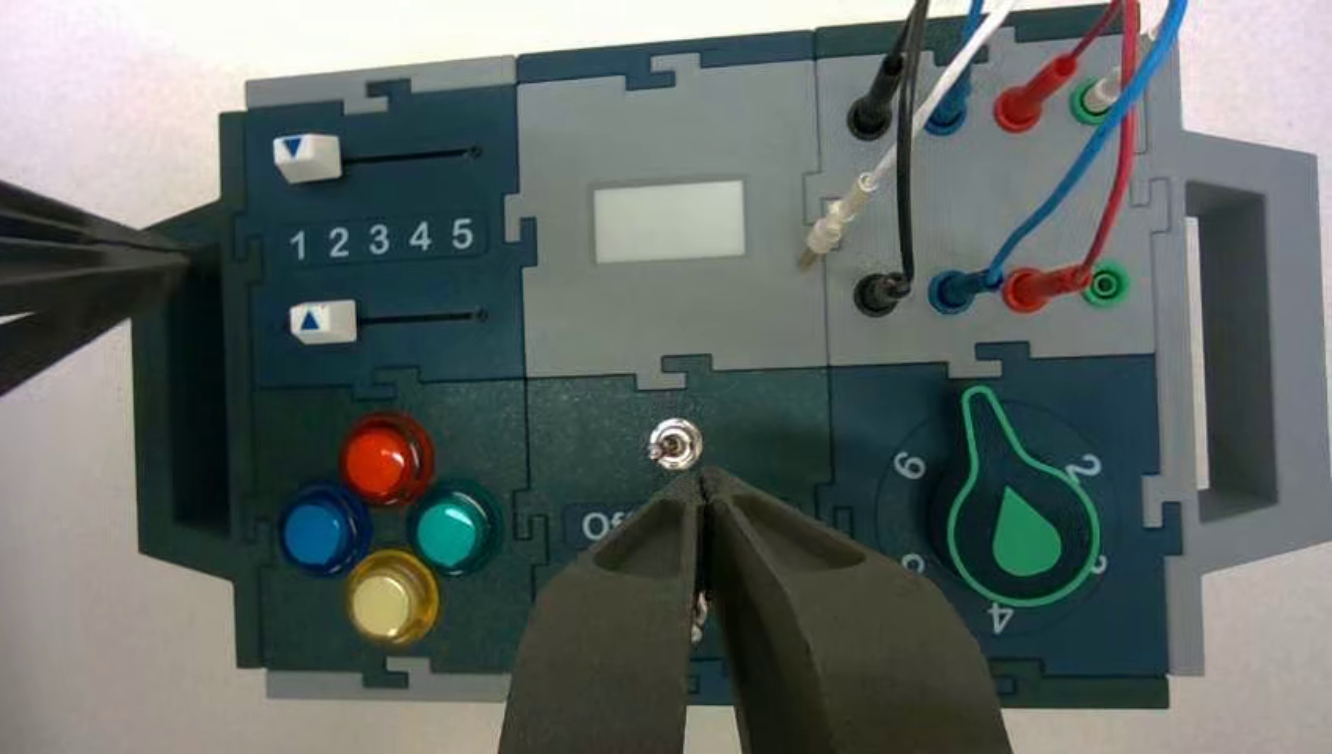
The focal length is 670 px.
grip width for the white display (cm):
2.6
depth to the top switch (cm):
22.6
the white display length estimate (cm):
5.1
